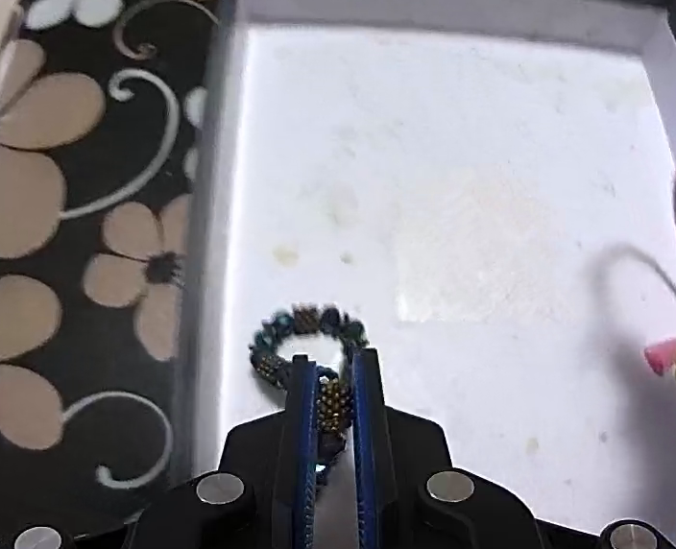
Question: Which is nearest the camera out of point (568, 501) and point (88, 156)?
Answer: point (568, 501)

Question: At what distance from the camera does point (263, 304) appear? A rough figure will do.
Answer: 17 cm

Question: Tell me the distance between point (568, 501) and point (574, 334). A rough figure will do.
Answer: 5 cm

